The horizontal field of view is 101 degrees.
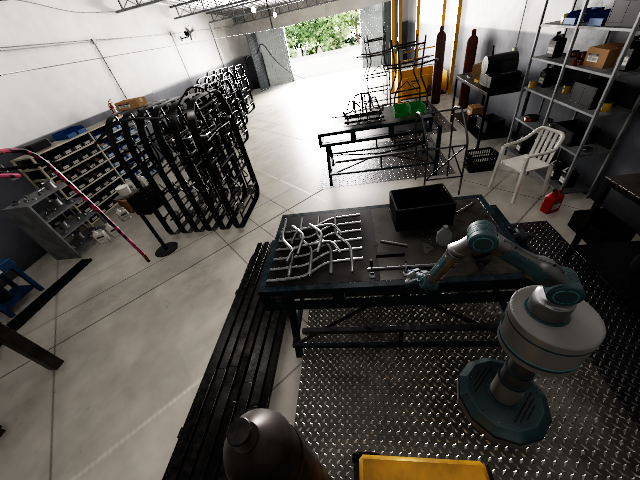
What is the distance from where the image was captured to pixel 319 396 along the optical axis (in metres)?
2.15

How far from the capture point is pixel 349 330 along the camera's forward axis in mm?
2023

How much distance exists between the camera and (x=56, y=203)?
14.373 ft

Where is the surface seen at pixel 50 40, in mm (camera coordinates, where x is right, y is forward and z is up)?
(-5215, 5120, 3861)

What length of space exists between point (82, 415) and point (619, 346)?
4.52 metres

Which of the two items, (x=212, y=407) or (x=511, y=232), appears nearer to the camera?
(x=511, y=232)

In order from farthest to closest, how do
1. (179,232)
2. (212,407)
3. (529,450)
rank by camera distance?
(179,232) → (212,407) → (529,450)

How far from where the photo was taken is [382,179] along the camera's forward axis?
4667mm

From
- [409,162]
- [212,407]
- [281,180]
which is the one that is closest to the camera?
[212,407]

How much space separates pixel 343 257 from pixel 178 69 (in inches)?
402.81

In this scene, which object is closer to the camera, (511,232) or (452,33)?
(511,232)

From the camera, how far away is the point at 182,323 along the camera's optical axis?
2.98 metres

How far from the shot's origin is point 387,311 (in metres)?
2.63

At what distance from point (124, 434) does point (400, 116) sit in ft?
16.26

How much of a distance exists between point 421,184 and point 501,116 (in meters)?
2.67

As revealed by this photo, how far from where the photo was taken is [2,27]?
442.6 cm

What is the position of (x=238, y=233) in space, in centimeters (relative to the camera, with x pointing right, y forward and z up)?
(-128.5, 417.1, 10.2)

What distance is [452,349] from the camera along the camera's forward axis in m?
2.25

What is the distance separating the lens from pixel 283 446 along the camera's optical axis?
2.672ft

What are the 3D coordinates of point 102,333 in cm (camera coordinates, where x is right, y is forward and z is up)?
(-253.1, 307.8, -108.8)

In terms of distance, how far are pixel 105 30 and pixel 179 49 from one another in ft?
10.04

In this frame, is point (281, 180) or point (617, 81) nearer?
point (617, 81)

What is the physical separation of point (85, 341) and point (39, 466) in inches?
47.38
